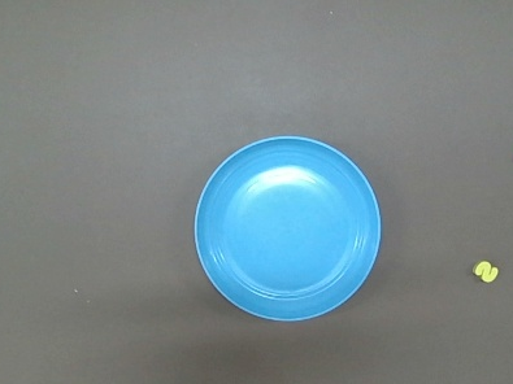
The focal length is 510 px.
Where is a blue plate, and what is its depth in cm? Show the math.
Pixel: (288, 213)
Edge pixels: (195, 228), (379, 228)
Apparent size = 379 - 195 = 184 px
Real size ≈ 19.6 cm
Distance = focal length · real size / apparent size = 510 · 19.6 / 184 = 54.3 cm
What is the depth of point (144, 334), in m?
0.565
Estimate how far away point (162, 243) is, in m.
0.558
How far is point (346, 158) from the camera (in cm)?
52.7
